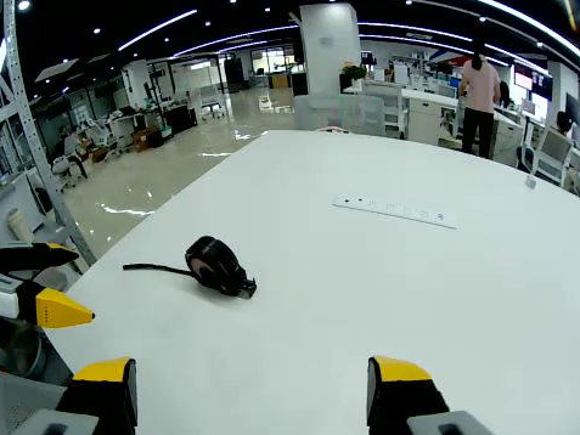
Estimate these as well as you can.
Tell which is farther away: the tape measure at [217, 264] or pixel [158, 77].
Pixel [158, 77].
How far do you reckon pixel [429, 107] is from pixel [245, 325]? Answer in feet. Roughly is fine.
10ft.
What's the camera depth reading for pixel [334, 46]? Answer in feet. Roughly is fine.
15ft.
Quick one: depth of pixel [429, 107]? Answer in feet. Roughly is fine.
8ft.
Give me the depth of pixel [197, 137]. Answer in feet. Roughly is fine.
14ft.
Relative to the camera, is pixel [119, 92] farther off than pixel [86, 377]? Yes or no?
Yes.
